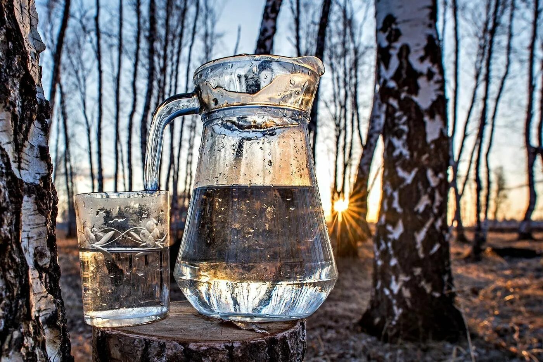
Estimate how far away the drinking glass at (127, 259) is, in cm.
83.3
